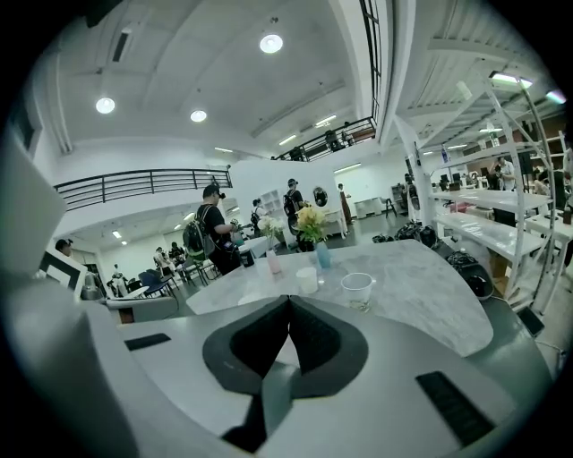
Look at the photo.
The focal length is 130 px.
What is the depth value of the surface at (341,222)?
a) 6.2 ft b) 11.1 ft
b
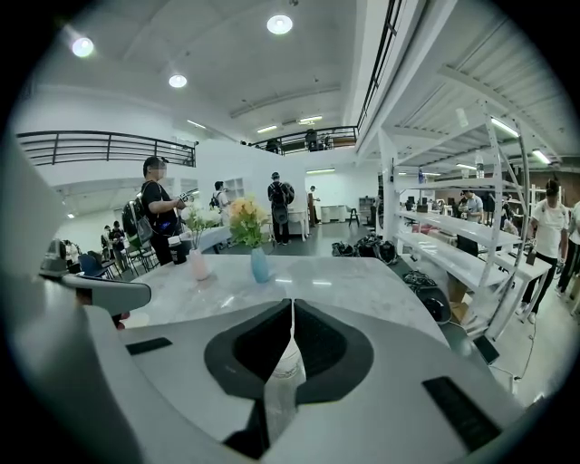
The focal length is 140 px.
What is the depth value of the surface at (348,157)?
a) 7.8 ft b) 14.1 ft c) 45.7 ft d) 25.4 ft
b
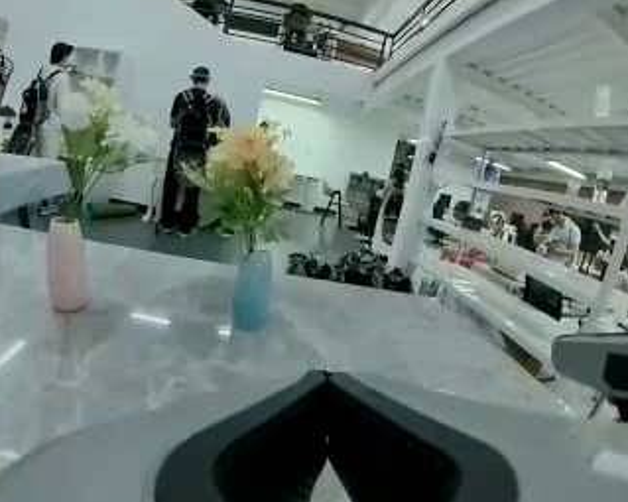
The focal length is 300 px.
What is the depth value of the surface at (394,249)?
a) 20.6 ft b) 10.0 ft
b
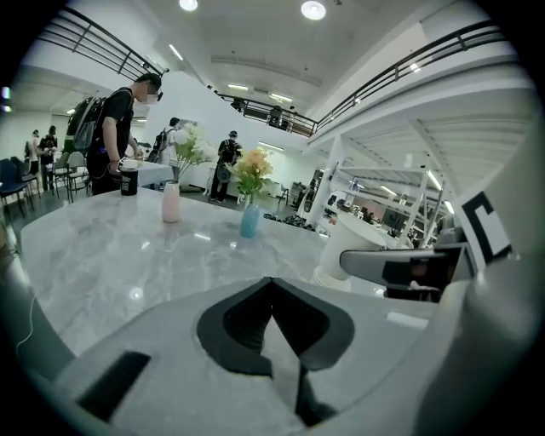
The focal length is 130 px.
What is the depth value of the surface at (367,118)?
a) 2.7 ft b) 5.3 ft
b
